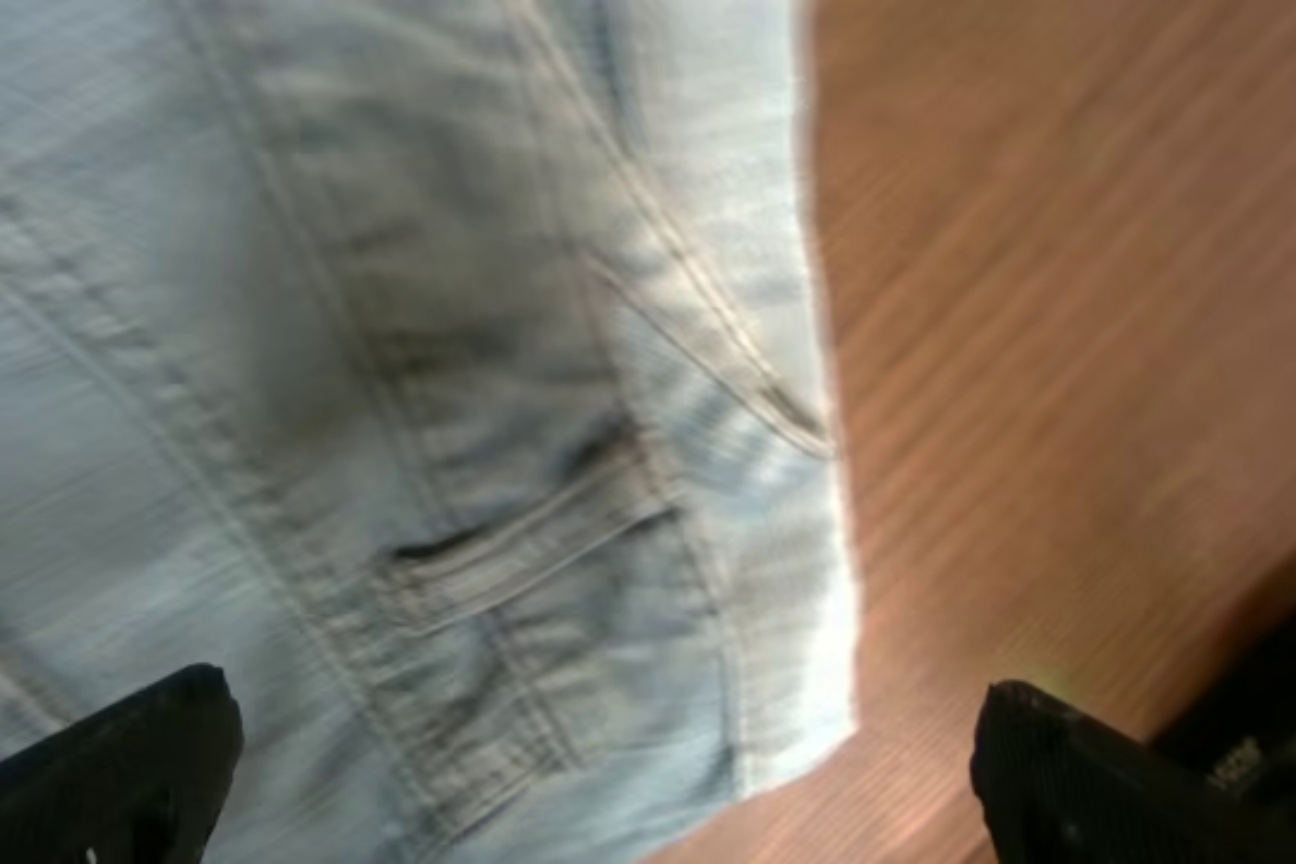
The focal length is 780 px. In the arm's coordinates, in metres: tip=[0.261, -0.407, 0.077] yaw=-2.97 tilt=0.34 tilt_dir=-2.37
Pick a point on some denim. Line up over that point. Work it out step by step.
Denim: at (337, 387)
Spot straight below the gripper: (498, 489)
Offset right in the picture ≈ -0.033 m
Offset up in the picture ≈ 0.025 m
Picture right, in the arm's axes = (cos(yaw), sin(yaw)) = (cos(-2.97), sin(-2.97)) = (-0.985, -0.171)
Picture up, in the arm's axes = (-sin(yaw), cos(yaw)) = (0.171, -0.985)
Move = offset right · picture right + offset up · picture up = -0.033 · (-0.985, -0.171) + 0.025 · (0.171, -0.985) = (0.037, -0.019) m
Target = tip + move = (0.261, -0.407) + (0.037, -0.019) = (0.298, -0.426) m
Length of the move = √(0.037² + (-0.019)²) = 0.042 m
Lined up to begin with (within 0.02 m)? 0.042 ≥ 0.02, so no
